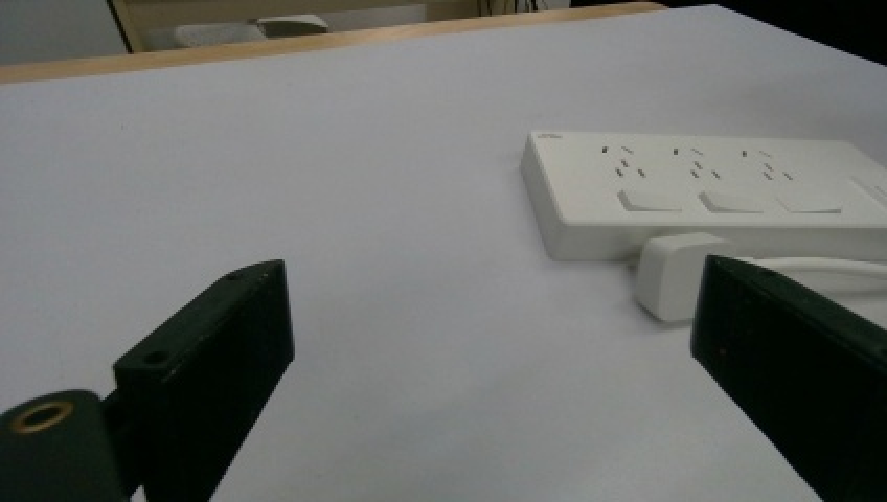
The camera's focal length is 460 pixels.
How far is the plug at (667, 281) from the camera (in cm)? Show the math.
Physical size ≈ 3.9 cm
Endpoints: (648, 309), (701, 233)
Apparent size = √((701 − 648)² + (309 − 233)²) = 93 px
Depth = focal length × physical size / apparent size = 460 × 3.9 / 93 = 19.3 cm
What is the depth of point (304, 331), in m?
0.187
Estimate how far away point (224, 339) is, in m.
0.069
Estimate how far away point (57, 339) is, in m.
0.176
